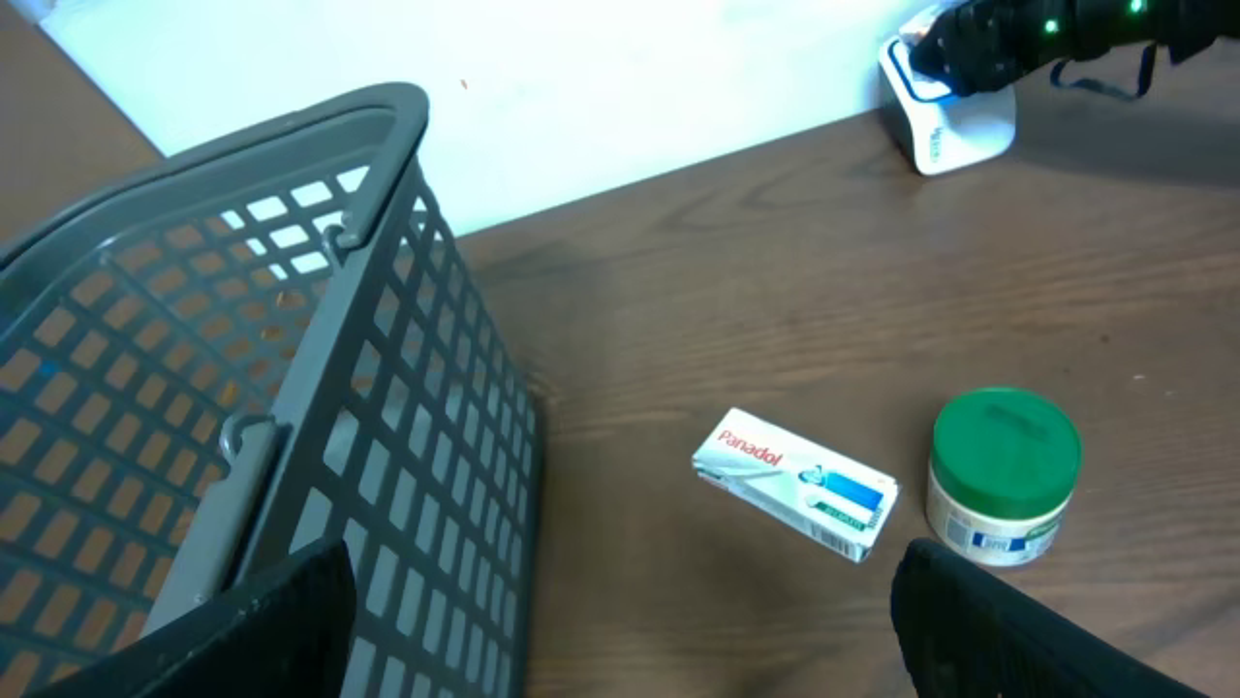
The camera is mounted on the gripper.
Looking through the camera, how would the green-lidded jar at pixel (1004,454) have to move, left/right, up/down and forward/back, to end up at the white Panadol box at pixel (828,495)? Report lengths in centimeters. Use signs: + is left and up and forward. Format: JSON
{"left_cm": 6.5, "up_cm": -3.6, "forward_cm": 6.9}
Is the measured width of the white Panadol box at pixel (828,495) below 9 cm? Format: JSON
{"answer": true}
